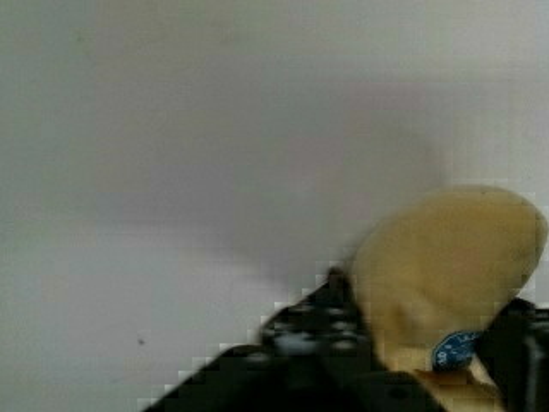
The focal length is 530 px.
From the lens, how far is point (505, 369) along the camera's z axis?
13.9 centimetres

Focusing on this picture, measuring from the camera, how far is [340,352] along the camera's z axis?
10.7cm

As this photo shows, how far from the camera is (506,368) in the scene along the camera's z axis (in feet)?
0.452

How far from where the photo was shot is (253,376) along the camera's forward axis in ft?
0.325

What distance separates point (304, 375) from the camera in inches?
4.27

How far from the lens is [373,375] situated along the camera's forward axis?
0.299 ft

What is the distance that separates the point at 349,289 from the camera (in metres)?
0.147

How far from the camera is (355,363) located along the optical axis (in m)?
0.103
